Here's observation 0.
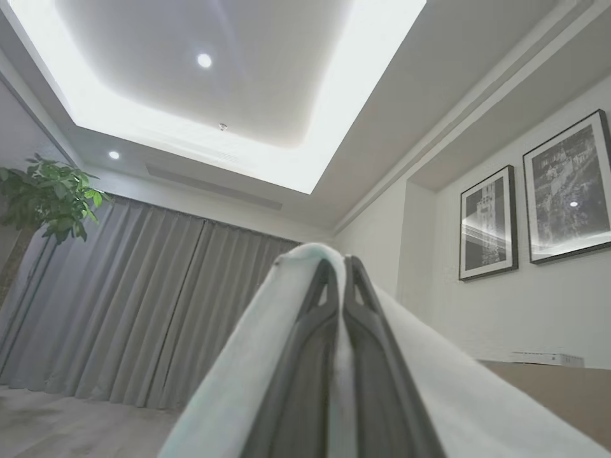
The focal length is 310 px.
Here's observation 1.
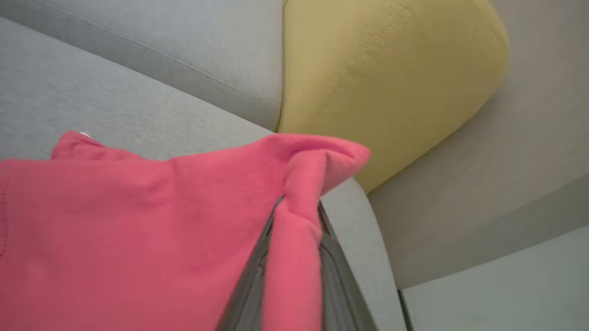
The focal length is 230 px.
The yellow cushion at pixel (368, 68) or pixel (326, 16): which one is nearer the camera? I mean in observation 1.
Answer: The yellow cushion at pixel (368, 68)
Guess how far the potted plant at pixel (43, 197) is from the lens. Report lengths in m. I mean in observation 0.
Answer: 2.58 m
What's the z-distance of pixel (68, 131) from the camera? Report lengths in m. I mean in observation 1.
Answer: 0.18 m
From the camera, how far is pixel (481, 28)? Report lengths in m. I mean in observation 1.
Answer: 0.33 m
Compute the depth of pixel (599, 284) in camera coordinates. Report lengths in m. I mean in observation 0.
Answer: 1.02 m
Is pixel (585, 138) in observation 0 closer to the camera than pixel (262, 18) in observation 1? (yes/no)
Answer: No
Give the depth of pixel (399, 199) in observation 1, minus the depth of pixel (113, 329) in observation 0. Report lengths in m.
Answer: -2.63 m
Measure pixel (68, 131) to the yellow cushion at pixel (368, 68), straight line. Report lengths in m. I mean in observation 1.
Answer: 0.38 m
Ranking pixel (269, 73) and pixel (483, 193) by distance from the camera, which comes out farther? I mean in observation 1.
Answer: Pixel (269, 73)
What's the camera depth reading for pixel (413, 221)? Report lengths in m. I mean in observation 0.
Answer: 2.21 m
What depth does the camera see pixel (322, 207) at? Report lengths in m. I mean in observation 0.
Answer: 3.47 m
